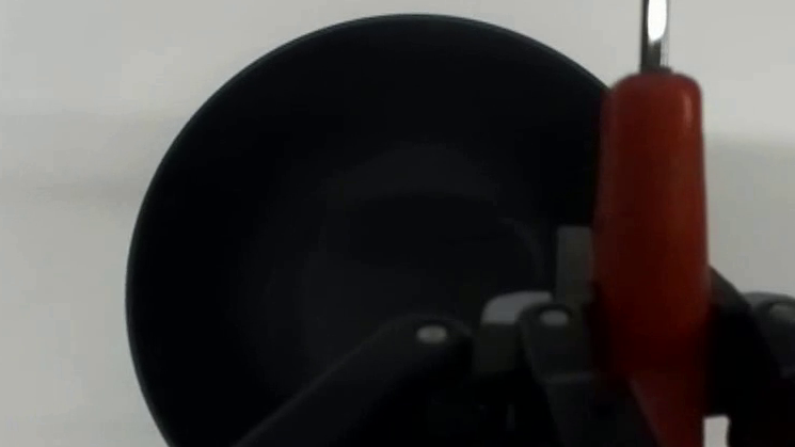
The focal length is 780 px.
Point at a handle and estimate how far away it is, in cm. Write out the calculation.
Position in the image: (651, 195)
Edges: (592, 268), (707, 262)
Size in pixels = √((707 - 592)² + (268 - 262)²) = 115 px
Real size ≈ 2.0 cm
Distance from the camera = focal length × real size / size in pixels = 780 × 2.0 / 115 = 13.6 cm
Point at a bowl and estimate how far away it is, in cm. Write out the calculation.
Position in the image: (240, 195)
Edges: (128, 318), (591, 75)
Size in pixels = √((591 - 128)² + (318 - 75)²) = 523 px
Real size ≈ 18.5 cm
Distance from the camera = focal length × real size / size in pixels = 780 × 18.5 / 523 = 27.6 cm
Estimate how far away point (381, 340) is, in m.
0.121
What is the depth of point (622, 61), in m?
0.365
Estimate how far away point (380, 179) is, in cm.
33.2
